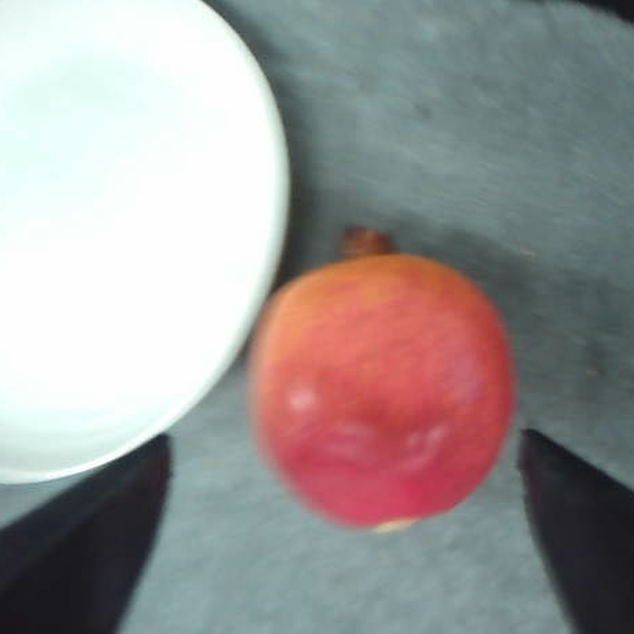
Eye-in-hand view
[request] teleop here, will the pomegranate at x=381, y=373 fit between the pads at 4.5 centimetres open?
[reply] no
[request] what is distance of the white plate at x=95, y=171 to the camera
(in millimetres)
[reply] approximately 263 millimetres
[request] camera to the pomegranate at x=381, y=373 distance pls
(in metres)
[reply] approximately 0.153 metres
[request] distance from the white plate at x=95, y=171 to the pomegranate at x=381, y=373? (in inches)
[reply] approximately 6.9 inches
